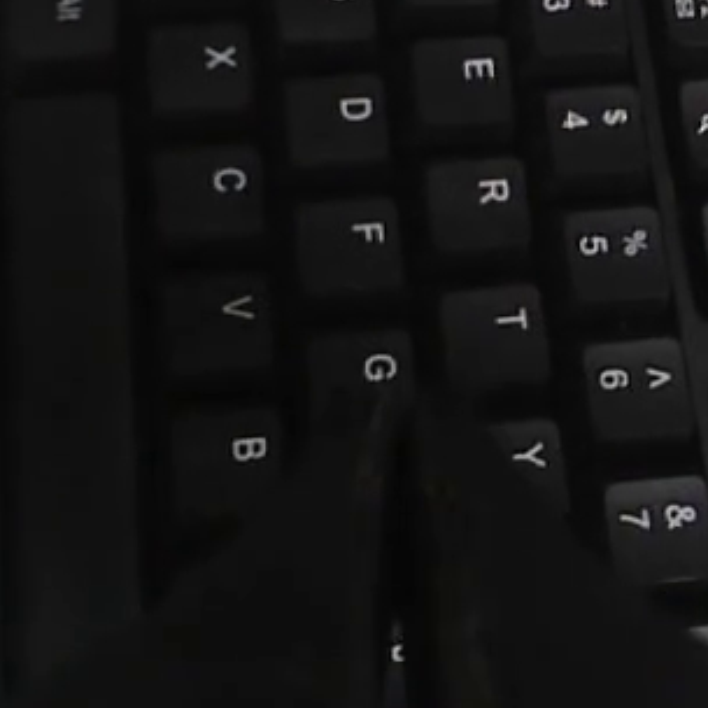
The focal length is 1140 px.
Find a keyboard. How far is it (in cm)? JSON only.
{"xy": [343, 40], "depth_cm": 16.9}
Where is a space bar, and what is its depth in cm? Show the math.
Pixel: (68, 366)
Edge pixels: (6, 388), (132, 387)
Span in pixels = √((132 - 6)² + (388 - 387)²) = 126 px
Real span ≈ 1.7 cm
Distance from the camera = focal length · real span / span in pixels = 1140 · 1.7 / 126 = 15.4 cm
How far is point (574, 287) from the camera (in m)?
0.162
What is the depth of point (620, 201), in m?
0.168
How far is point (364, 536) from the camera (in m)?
0.084
